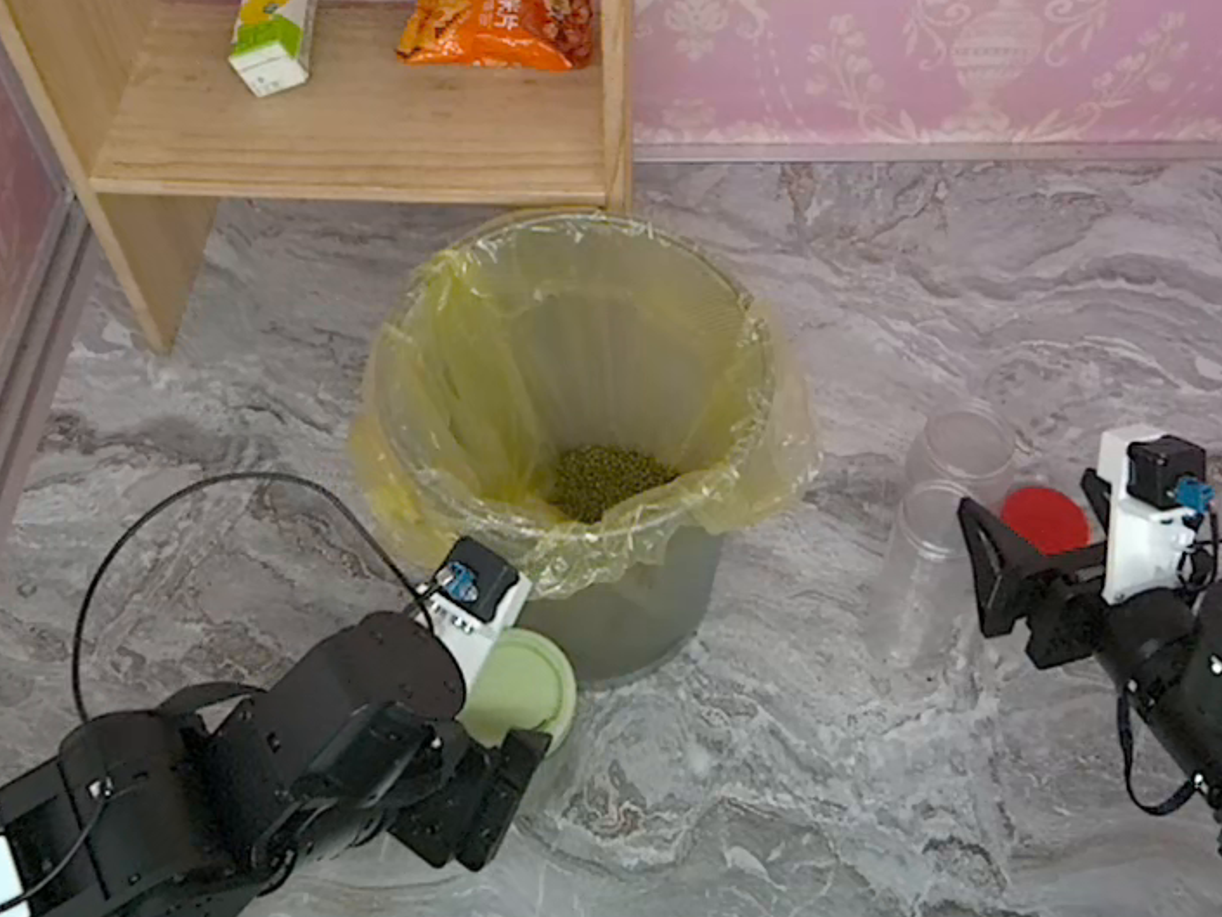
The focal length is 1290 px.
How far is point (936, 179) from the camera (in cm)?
121.7
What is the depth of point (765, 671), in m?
0.91
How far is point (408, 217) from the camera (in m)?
1.18
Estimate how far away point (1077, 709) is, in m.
0.89
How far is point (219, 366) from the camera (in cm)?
108.2
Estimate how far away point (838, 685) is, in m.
0.90
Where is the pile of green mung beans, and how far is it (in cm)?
(578, 475), 98.5 cm
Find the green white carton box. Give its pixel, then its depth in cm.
(271, 49), 94.3 cm
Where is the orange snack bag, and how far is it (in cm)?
(470, 13), 96.6 cm
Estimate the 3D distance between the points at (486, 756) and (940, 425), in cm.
42.5
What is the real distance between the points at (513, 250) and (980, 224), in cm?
53.8
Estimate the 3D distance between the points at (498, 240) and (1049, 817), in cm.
52.3
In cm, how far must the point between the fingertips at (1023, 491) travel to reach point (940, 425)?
11.5
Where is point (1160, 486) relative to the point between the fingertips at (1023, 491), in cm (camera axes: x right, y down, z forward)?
2.6, -2.6, -14.1
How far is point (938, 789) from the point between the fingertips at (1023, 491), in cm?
22.1
